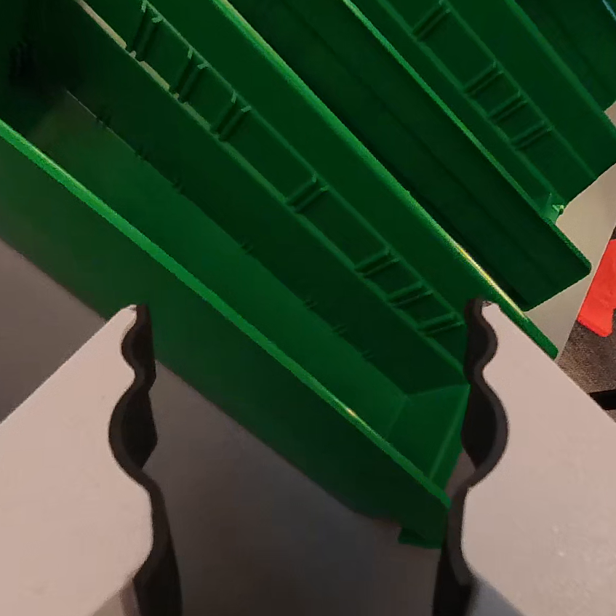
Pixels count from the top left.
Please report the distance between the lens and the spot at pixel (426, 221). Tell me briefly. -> Depth: 25.1 cm.
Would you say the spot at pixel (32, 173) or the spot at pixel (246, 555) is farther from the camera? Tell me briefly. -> The spot at pixel (246, 555) is further away.
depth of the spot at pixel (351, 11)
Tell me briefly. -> Estimated at 25.8 cm.
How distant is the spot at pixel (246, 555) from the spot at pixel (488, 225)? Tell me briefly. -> Estimated: 20.8 cm.
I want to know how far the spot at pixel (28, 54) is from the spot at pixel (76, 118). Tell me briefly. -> Estimated: 3.1 cm.
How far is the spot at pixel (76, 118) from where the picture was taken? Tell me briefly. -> Its depth is about 29.4 cm.
